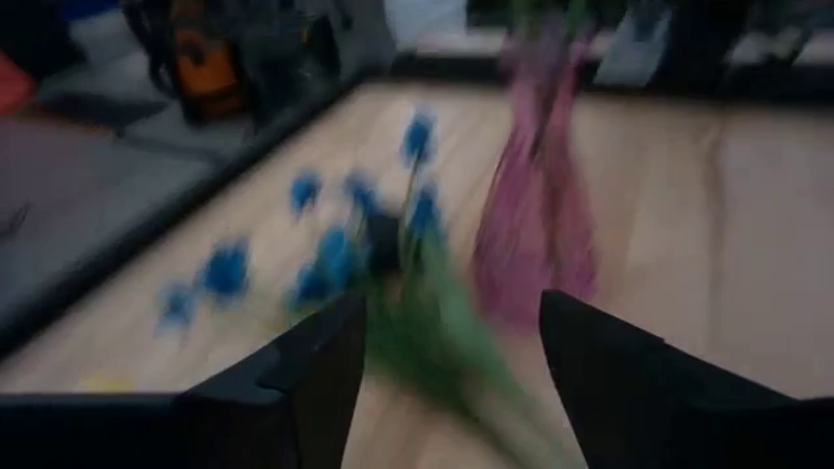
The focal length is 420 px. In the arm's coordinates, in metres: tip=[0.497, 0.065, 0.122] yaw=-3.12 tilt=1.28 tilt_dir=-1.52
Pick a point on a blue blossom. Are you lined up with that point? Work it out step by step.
Blue blossom: at (305, 189)
Where the gripper would land if it went straight down: below the picture
Error right in the picture ≈ -0.090 m
Error up in the picture ≈ 0.160 m
Picture right, in the arm's axes = (cos(yaw), sin(yaw)) = (cos(-3.12), sin(-3.12)) = (-1.000, -0.022)
Picture up, in the arm's axes = (-sin(yaw), cos(yaw)) = (0.022, -1.000)
Move = error right × picture right + error up × picture up = -0.090 × (-1.000, -0.022) + 0.160 × (0.022, -1.000) = (0.094, -0.158) m
Goal = tip + move = (0.497, 0.065) + (0.094, -0.158) = (0.591, -0.093) m
Length of the move = √(0.094² + (-0.158)²) = 0.184 m
Lined up (within 0.02 m)? 0.184 ≥ 0.02, so no
